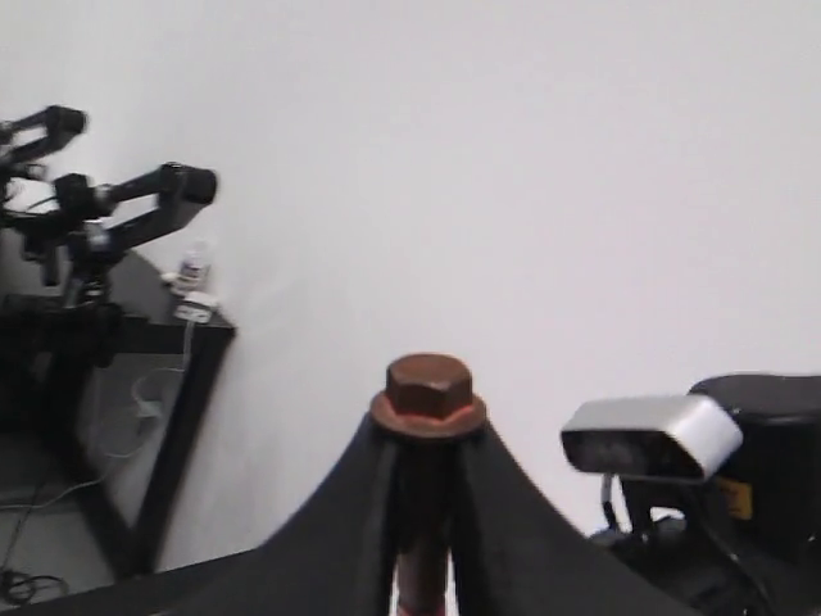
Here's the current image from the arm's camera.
In camera coordinates, the bolt has a depth of 4.0 in.
Measured across, the bolt comes to 0.6 in.
